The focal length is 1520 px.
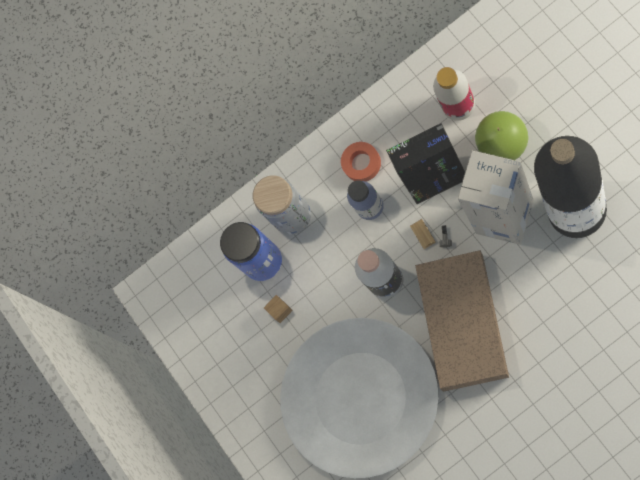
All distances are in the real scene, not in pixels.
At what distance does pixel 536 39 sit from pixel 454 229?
325 mm

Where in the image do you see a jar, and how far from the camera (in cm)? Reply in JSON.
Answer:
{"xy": [250, 251], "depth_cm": 223.2}

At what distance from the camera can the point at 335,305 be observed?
232.6cm

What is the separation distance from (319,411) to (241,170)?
895 mm

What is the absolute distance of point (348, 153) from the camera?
2.359 m

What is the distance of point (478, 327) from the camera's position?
223.3 cm

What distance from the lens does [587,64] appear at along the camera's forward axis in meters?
2.326

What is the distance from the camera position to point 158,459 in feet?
7.548

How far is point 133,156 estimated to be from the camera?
313.5 centimetres

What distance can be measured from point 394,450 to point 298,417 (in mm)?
155

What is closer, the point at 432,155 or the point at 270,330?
the point at 432,155

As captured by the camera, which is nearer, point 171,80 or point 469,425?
point 469,425

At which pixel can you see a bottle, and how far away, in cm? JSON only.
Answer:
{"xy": [454, 94], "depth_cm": 225.5}

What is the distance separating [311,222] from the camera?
2366 mm

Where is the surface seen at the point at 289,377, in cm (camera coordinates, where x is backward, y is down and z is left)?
(-229.8, 20.8, 4.6)

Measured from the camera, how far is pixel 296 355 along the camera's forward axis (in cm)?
230.2

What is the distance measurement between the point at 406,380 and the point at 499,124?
1.332 ft

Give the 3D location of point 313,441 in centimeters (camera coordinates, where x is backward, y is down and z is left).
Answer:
(-227.1, 30.2, 1.0)
